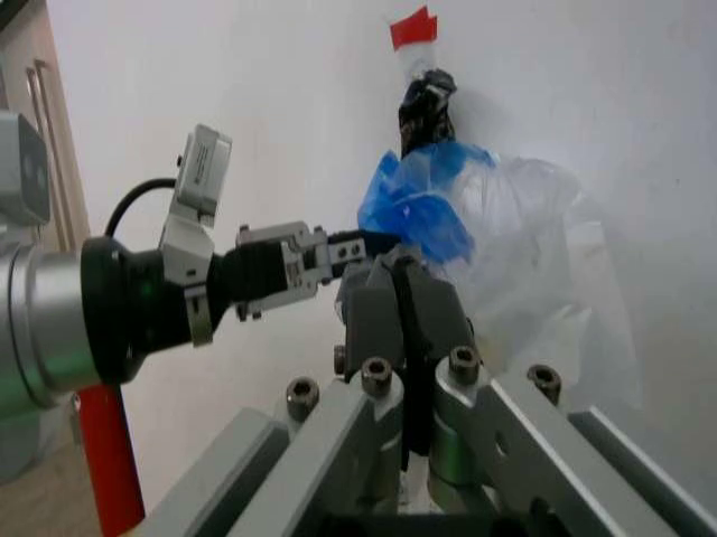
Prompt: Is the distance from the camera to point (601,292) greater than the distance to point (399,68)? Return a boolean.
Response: False

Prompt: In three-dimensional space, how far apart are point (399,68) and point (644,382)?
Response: 39.6 cm.

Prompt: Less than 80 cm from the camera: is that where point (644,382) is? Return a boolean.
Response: True

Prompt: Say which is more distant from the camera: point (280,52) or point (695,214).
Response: Point (280,52).

